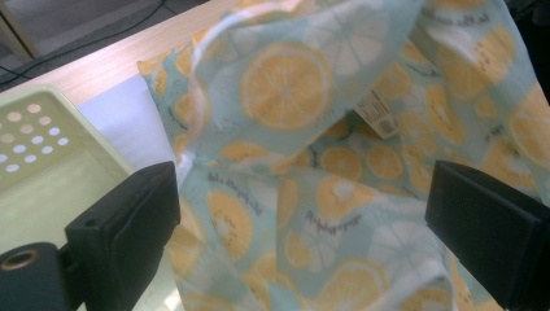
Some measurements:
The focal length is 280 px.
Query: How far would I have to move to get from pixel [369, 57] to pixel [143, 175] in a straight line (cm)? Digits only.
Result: 16.4
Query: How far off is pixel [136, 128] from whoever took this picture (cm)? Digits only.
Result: 33.0
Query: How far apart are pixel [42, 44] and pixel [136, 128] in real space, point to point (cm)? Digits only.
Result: 145.5
